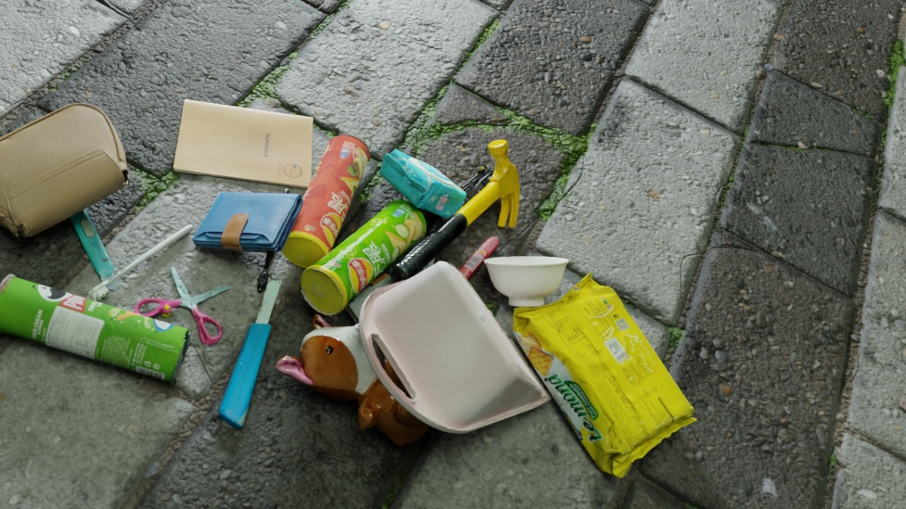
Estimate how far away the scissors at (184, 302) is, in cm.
111.9
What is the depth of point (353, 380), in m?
0.99
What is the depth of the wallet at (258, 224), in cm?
117.6
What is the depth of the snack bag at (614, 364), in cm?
114.0
